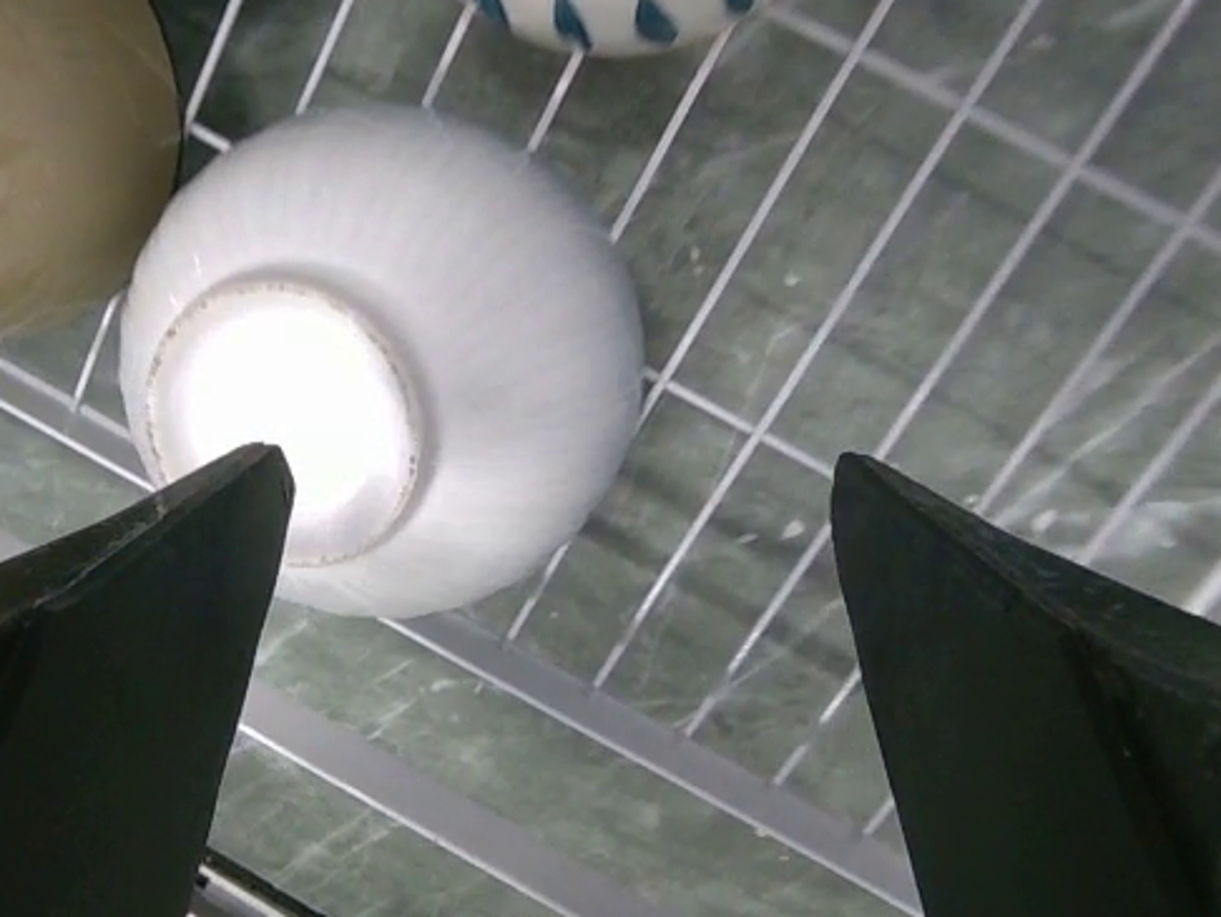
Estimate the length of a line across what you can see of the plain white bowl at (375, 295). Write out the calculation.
True size: about 10.6 cm
Opposite edges: (191, 181), (577, 530)
Size in the image = sqrt((577 - 191)^2 + (530 - 181)^2) = 520 px
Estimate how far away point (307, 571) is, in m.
0.193
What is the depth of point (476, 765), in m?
0.318
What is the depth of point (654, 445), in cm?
28.3
